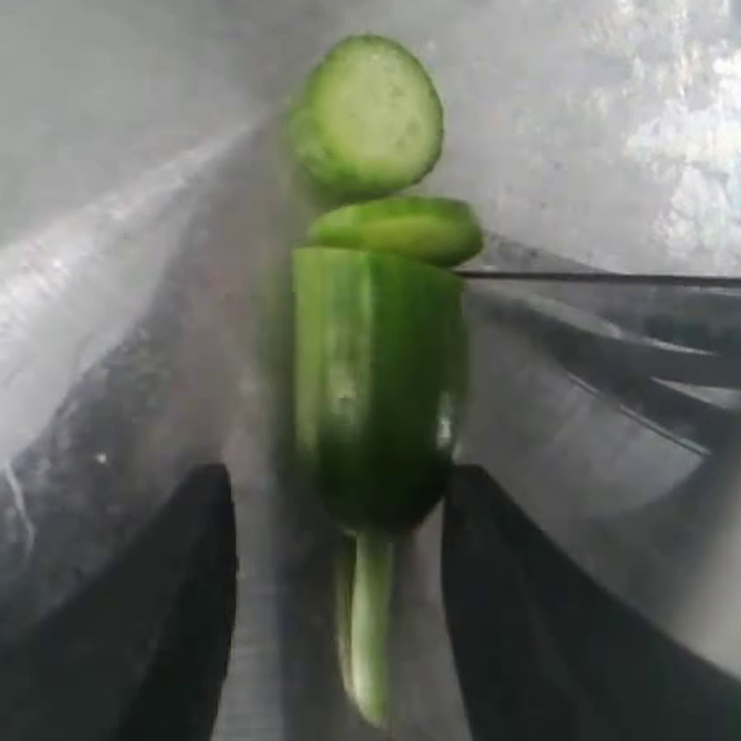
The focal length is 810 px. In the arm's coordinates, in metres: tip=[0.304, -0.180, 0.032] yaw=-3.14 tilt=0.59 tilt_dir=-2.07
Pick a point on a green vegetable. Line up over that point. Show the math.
Green vegetable: at (378, 385)
Spot straight below the gripper: (338, 525)
Error right in the image ~ 0.000 m
Error up in the image ~ 0.019 m
Image right, in the arm's axes = (cos(yaw), sin(yaw)) = (cos(-3.14), sin(-3.14)) = (-1.000, -0.002)
Image up, in the arm's axes = (-sin(yaw), cos(yaw)) = (0.002, -1.000)
Move = error right * image right + error up * image up = 0.000 * (-1.000, -0.002) + 0.019 * (0.002, -1.000) = (0.000, -0.019) m
Goal = tip + move = (0.304, -0.180) + (0.000, -0.019) = (0.304, -0.199) m
Length of the move = sqrt(0.000**2 + (-0.019)**2) = 0.019 m
Lined up to begin with (within 0.02 m)? 0.019 < 0.02, so yes
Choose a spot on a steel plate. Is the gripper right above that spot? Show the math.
Steel plate: at (35, 146)
Spot straight below the gripper: (338, 525)
Error right in the image ~ -0.046 m
Error up in the image ~ 0.057 m
Image right, in the arm's axes = (cos(yaw), sin(yaw)) = (cos(-3.14), sin(-3.14)) = (-1.000, -0.002)
Image up, in the arm's axes = (-sin(yaw), cos(yaw)) = (0.002, -1.000)
Move = error right * image right + error up * image up = -0.046 * (-1.000, -0.002) + 0.057 * (0.002, -1.000) = (0.046, -0.057) m
Goal = tip + move = (0.304, -0.180) + (0.046, -0.057) = (0.350, -0.237) m
Length of the move = sqrt(0.046**2 + (-0.057)**2) = 0.073 m
Lined up (within 0.02 m)? 0.073 >= 0.02, so no
